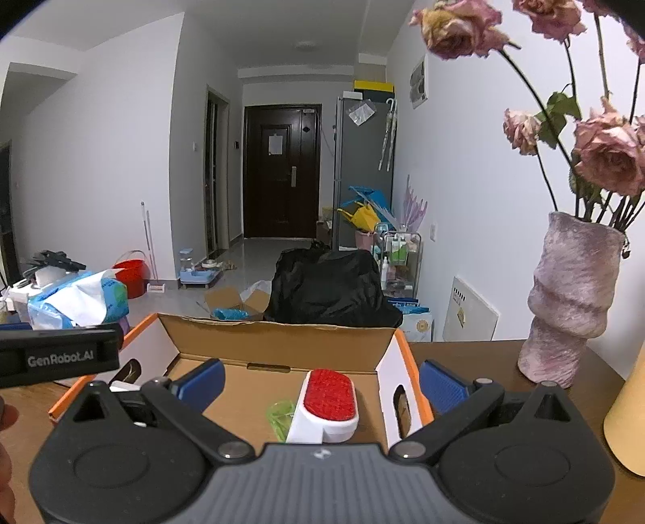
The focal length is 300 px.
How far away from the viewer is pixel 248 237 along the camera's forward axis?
4576 mm

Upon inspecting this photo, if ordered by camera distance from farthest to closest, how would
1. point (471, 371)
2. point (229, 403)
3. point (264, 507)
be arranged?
point (471, 371), point (229, 403), point (264, 507)

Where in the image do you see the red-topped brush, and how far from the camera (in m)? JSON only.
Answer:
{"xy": [328, 402], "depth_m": 0.252}

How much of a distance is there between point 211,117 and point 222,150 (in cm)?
52.2

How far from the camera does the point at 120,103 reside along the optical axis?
1872mm

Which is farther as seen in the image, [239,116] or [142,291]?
[239,116]

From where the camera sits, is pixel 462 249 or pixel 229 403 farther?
pixel 462 249

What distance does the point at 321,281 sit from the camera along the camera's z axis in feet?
4.589

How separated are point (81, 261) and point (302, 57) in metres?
3.735

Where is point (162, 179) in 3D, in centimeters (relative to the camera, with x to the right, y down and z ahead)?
(-139.1, -95.8, 219.4)

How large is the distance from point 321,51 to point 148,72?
2218mm

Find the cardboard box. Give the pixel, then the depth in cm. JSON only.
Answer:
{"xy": [282, 338], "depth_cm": 37.0}

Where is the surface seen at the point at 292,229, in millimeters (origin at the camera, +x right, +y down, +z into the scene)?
(-493, -949, 4555)

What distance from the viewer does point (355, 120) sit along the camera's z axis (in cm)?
245.5

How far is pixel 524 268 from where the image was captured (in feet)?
2.572

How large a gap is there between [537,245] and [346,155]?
7.296 feet

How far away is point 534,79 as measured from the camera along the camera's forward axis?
0.566 metres

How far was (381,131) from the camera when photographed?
2.493 metres

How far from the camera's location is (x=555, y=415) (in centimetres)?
6.5
